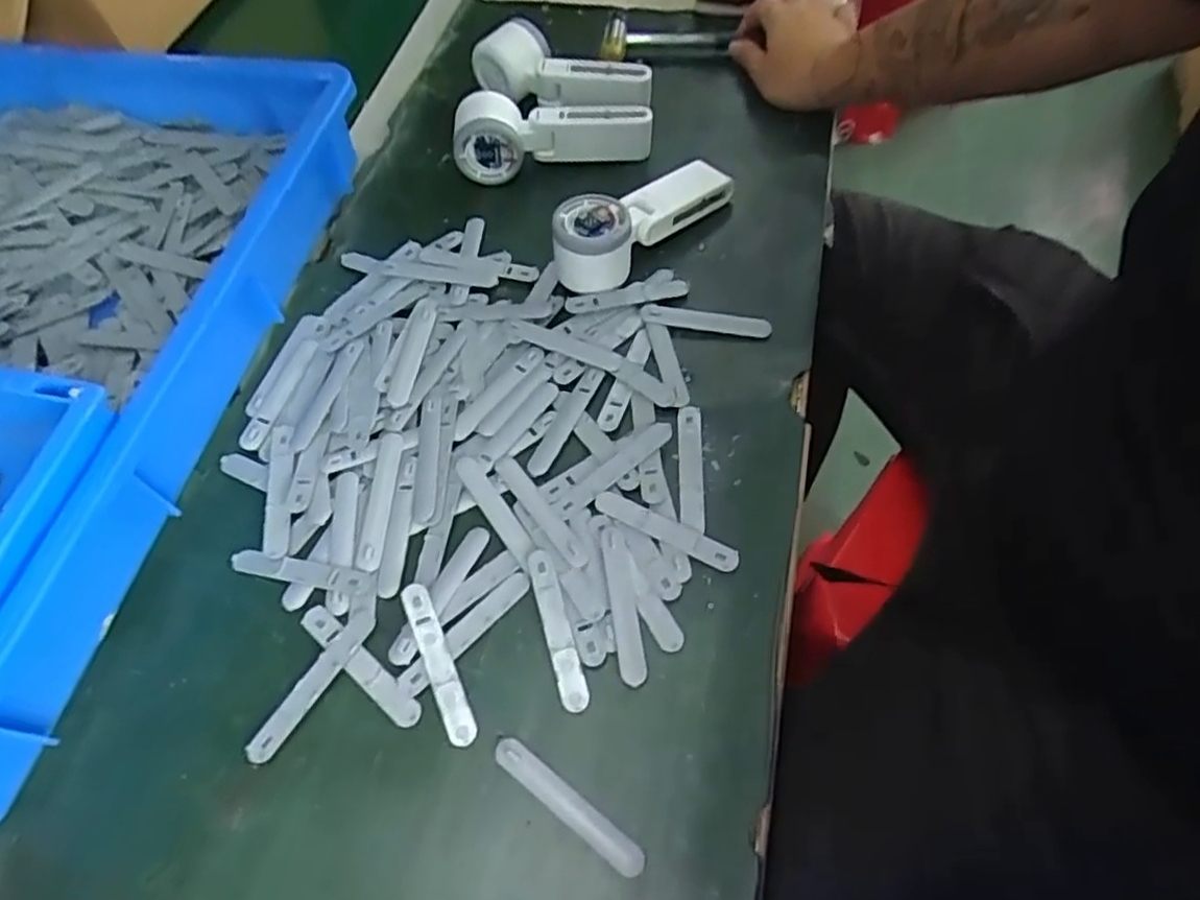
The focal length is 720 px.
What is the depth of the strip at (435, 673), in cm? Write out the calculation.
Endpoints: (410, 585), (468, 746)
Real size ≈ 9.9 cm
Size in pixels = √((468 − 410)² + (746 − 585)²) = 171 px
Depth = focal length × real size / size in pixels = 720 × 9.9 / 171 = 41.7 cm
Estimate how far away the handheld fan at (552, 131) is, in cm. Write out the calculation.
Endpoints: (452, 135), (649, 155)
Real size ≈ 17.0 cm
Size in pixels = √((649 − 452)² + (155 − 135)²) = 198 px
Depth = focal length × real size / size in pixels = 720 × 17.0 / 198 = 61.8 cm
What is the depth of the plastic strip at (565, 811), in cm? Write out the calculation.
Endpoints: (498, 741), (641, 872)
Real size ≈ 10.1 cm
Size in pixels = √((641 − 498)² + (872 − 741)²) = 194 px
Depth = focal length × real size / size in pixels = 720 × 10.1 / 194 = 37.5 cm
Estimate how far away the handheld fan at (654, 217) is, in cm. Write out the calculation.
Endpoints: (553, 248), (733, 194)
Real size ≈ 14.5 cm
Size in pixels = √((733 − 553)² + (248 − 194)²) = 188 px
Depth = focal length × real size / size in pixels = 720 × 14.5 / 188 = 55.5 cm
